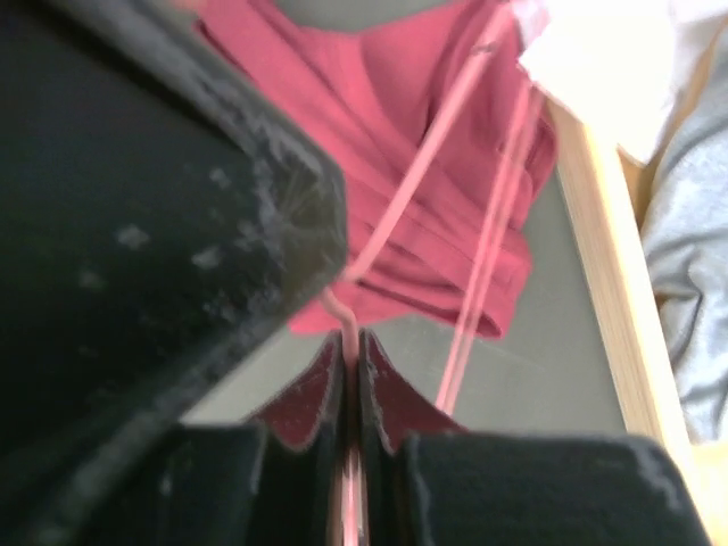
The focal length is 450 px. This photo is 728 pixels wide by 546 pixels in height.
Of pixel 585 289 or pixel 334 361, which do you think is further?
pixel 585 289

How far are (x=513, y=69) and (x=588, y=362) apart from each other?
223 mm

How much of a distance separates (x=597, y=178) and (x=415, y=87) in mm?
130

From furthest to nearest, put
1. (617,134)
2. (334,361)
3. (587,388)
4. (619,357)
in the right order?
(587,388), (619,357), (617,134), (334,361)

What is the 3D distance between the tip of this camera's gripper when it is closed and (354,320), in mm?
179

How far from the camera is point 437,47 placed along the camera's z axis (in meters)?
0.30

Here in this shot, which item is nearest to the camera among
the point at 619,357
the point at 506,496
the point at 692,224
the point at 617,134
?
the point at 506,496

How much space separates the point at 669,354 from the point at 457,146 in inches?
8.33

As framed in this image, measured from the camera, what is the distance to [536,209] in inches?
12.71

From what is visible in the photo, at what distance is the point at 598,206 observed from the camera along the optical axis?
0.28 meters

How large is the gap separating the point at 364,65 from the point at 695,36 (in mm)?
182

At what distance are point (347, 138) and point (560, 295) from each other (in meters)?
0.20

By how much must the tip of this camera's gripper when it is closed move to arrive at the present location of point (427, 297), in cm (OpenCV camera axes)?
(4.7, -0.6, 15.8)

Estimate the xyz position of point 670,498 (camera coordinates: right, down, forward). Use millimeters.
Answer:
(22, 16, 31)

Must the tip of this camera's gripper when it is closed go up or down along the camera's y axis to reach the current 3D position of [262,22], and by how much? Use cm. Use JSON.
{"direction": "up", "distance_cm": 16.1}

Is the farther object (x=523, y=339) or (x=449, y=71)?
(x=523, y=339)

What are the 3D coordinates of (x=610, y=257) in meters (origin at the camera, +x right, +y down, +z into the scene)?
(0.161, -0.012, 0.290)

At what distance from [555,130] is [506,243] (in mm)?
82

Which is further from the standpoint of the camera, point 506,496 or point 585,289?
point 585,289

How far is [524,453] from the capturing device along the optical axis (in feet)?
0.11

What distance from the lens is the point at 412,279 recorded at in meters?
0.30

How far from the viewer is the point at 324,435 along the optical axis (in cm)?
6.8

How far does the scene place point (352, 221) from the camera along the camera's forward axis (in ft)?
0.93

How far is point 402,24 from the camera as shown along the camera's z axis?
0.30 meters

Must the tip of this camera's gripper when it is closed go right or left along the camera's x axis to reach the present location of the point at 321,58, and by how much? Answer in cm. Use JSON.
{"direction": "left", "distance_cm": 2.1}

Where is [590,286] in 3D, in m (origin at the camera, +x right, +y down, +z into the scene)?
(0.169, 0.007, 0.330)

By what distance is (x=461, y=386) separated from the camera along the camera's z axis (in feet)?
1.13
